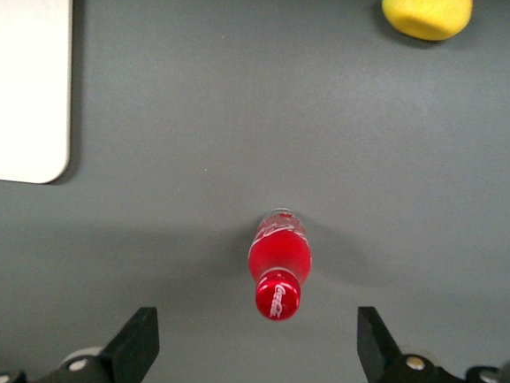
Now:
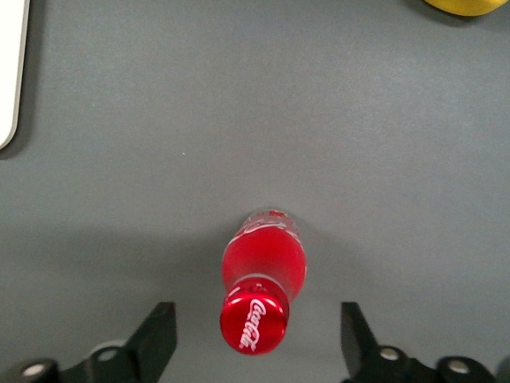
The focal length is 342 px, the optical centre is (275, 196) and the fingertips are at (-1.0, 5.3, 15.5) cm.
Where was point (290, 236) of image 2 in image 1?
[298, 236]
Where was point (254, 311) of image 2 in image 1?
[277, 292]
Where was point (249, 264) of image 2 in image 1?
[271, 260]
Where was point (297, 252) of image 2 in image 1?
[304, 248]
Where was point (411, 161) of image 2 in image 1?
[394, 163]
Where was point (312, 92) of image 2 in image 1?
[308, 112]
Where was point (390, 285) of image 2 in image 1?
[382, 265]
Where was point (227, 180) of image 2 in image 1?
[243, 188]
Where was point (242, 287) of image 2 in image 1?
[268, 277]
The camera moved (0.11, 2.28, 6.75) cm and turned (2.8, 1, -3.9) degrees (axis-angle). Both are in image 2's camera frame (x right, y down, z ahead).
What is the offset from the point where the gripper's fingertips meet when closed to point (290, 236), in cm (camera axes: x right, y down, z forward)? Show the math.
Match in image 1: (298, 236)
Lens distortion: small
Without the rotation = (298, 236) rotated by (-2.8, -1, 3.9) degrees = (289, 254)
Parallax in y = 254 − 236 = 18 px
Pixels from centre = 254 − 196 = 58 px
Depth = (focal length × move down − pixels from centre × move ahead) / parallax = (342 × 2.28 − 58 × 6.75) / 18 = (779.76 − 391.5) / 18 = 388.26 / 18 = 21.6 cm
Right of the camera = (x − centre x) × depth / focal length = (290 − 275) × 21.6 / 342 = 0.9 cm
Down from the camera = (y − centre y) × depth / focal length = (236 − 196) × 21.6 / 342 = 2.5 cm
Offset = (right, down, depth) − fingertips = (0.9, 2.5, 21.6) − (-1.0, 5.3, 15.5) = (1.9, -2.8, 6.1) cm
Between the fingers? no
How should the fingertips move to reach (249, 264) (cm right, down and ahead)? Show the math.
Match in image 1: (271, 260)
Lens distortion: small
Without the rotation = (271, 260) rotated by (-2.8, -1, 3.9) degrees = (260, 277)
Parallax in y = 277 − 264 = 13 px
Pixels from centre = 277 − 196 = 81 px
Depth = (focal length × move down − pixels from centre × move ahead) / parallax = (342 × 2.28 − 81 × 6.75) / 13 = (779.76 − 546.75) / 13 = 233.01 / 13 = 17.9 cm
Right of the camera = (x − centre x) × depth / focal length = (249 − 275) × 17.9 / 342 = -1.4 cm
Down from the camera = (y − centre y) × depth / focal length = (264 − 196) × 17.9 / 342 = 3.6 cm
Offset = (right, down, depth) − fingertips = (-1.4, 3.6, 17.9) − (-1.0, 5.3, 15.5) = (-0.4, -1.7, 2.4) cm
Between the fingers? no
